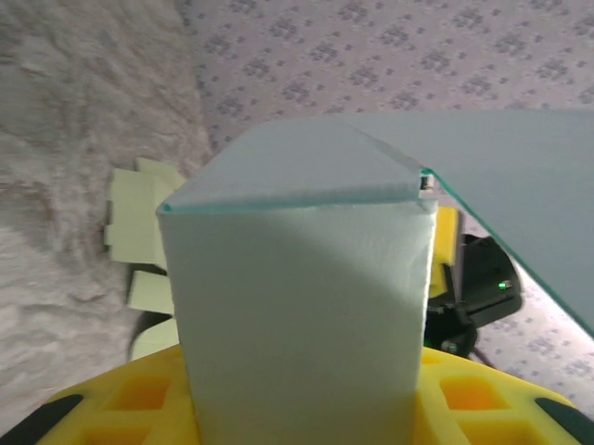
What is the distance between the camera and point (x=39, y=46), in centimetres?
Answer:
Roughly 28.7 cm.
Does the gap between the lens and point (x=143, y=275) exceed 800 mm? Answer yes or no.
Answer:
No.
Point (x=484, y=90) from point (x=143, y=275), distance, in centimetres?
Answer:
~64.4 cm
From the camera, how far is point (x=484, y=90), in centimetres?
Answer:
Roughly 65.6 cm.
